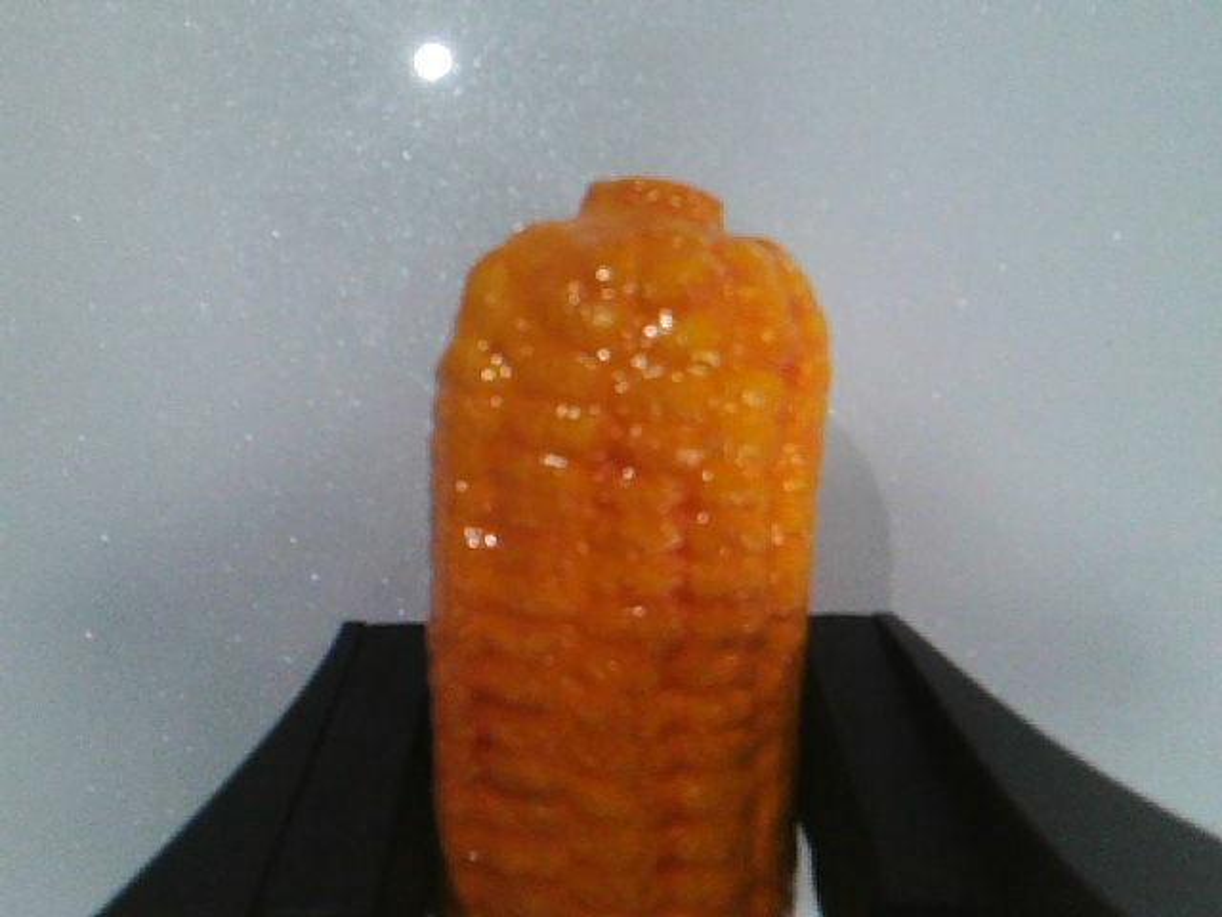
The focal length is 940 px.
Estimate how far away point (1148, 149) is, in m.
0.133
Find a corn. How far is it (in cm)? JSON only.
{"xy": [634, 371], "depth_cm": 8.9}
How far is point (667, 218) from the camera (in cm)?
9.6
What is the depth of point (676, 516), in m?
0.090
